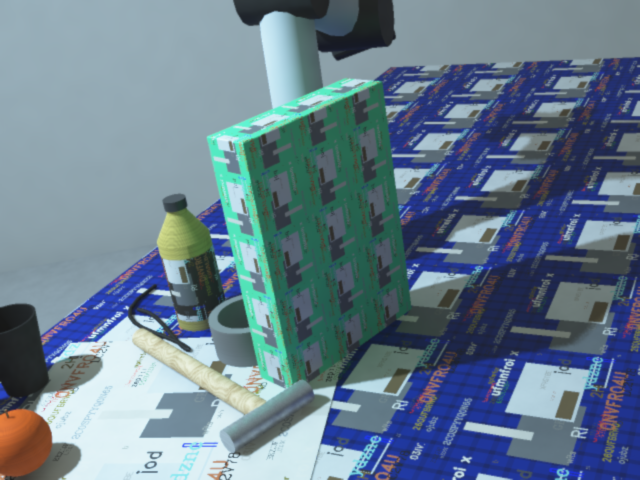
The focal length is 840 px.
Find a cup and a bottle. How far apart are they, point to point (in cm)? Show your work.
Cup: at (21, 351), depth ≈ 101.2 cm
Bottle: at (189, 265), depth ≈ 108.1 cm
Difference in the image plane ≈ 21.6 cm
Depth difference = 108.1 − 101.2 = 6.9 cm
Total distance = √(difference in the image plane² + depth difference²) = √(21.6² + 6.9²) = 22.7 cm
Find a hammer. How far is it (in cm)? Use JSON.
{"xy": [229, 392], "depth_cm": 93.6}
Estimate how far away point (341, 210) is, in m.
0.951
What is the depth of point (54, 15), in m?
3.313
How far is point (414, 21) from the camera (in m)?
3.461
